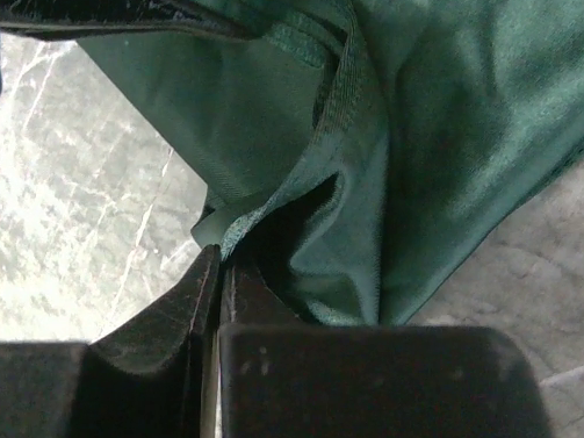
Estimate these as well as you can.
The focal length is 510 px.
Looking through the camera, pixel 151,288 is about 0.24 m away.
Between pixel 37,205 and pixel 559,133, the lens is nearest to pixel 559,133.
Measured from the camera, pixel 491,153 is 0.14 m away.
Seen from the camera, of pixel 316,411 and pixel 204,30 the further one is pixel 204,30.
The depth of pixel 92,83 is 0.27 m.
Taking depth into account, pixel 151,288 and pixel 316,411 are 0.23 m apart.
